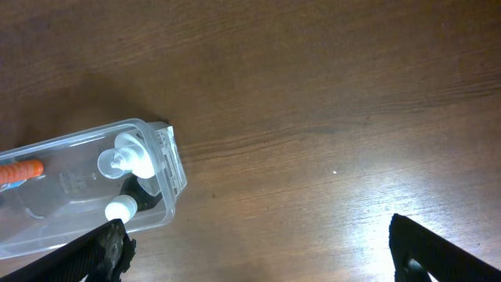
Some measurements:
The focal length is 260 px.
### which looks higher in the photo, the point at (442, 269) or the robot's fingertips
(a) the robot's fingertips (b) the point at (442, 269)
(a)

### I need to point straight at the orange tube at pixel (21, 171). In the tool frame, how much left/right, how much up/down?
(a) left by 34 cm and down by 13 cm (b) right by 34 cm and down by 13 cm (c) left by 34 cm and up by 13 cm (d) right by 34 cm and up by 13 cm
(a)

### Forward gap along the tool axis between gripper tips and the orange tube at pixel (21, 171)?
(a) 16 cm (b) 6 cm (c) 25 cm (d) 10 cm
(c)

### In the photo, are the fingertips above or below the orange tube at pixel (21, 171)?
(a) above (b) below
(b)

